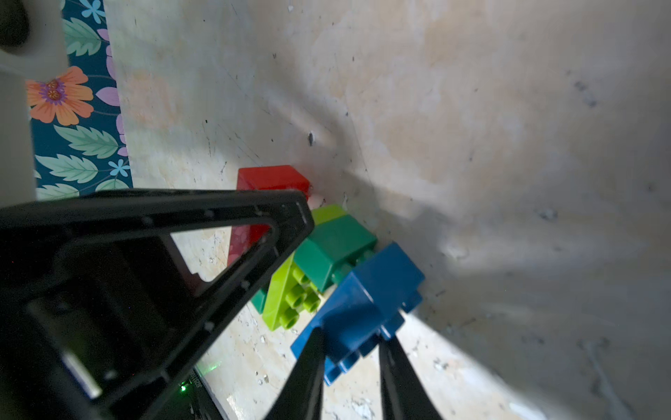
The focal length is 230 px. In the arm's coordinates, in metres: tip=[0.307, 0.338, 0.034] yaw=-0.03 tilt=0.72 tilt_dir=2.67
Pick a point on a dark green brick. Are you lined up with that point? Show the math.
Dark green brick: pixel (333, 247)
Spot straight below the gripper: (347, 338)
Error right in the image ≈ -0.007 m
Error up in the image ≈ 0.034 m
Image right, in the arm's axes = (cos(yaw), sin(yaw)) = (cos(-0.03), sin(-0.03)) = (1.000, -0.030)
Image up, in the arm's axes = (-sin(yaw), cos(yaw)) = (0.030, 1.000)
Move = error right × image right + error up × image up = -0.007 × (1.000, -0.030) + 0.034 × (0.030, 1.000) = (-0.006, 0.034) m
Target = tip + move = (0.307, 0.338) + (-0.006, 0.034) = (0.301, 0.372) m
Distance to move = √((-0.006)² + 0.034²) = 0.035 m
Lined up (within 0.02 m)? 0.035 ≥ 0.02, so no
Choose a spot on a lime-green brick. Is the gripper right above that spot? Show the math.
Lime-green brick: pixel (286, 301)
Spot straight below the gripper: (347, 338)
Error right in the image ≈ -0.030 m
Error up in the image ≈ 0.006 m
Image right, in the arm's axes = (cos(yaw), sin(yaw)) = (cos(-0.03), sin(-0.03)) = (1.000, -0.030)
Image up, in the arm's axes = (-sin(yaw), cos(yaw)) = (0.030, 1.000)
Move = error right × image right + error up × image up = -0.030 × (1.000, -0.030) + 0.006 × (0.030, 1.000) = (-0.030, 0.007) m
Target = tip + move = (0.307, 0.338) + (-0.030, 0.007) = (0.277, 0.345) m
Distance to move = √((-0.030)² + 0.007²) = 0.031 m
Lined up (within 0.02 m)? 0.031 ≥ 0.02, so no
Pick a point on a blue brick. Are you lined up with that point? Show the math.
Blue brick: pixel (366, 301)
Spot straight below the gripper: (347, 338)
Error right in the image ≈ 0.013 m
Error up in the image ≈ 0.022 m
Image right, in the arm's axes = (cos(yaw), sin(yaw)) = (cos(-0.03), sin(-0.03)) = (1.000, -0.030)
Image up, in the arm's axes = (-sin(yaw), cos(yaw)) = (0.030, 1.000)
Move = error right × image right + error up × image up = 0.013 × (1.000, -0.030) + 0.022 × (0.030, 1.000) = (0.014, 0.022) m
Target = tip + move = (0.307, 0.338) + (0.014, 0.022) = (0.321, 0.360) m
Distance to move = √(0.014² + 0.022²) = 0.026 m
Lined up (within 0.02 m)? 0.026 ≥ 0.02, so no
